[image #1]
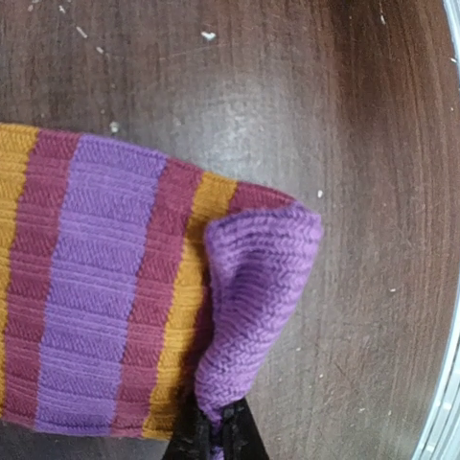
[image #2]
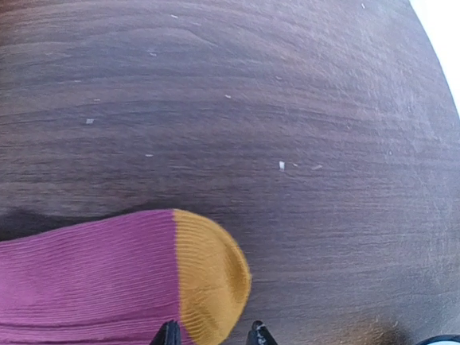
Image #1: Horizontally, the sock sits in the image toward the left.
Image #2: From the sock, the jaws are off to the right as seen in the photo.
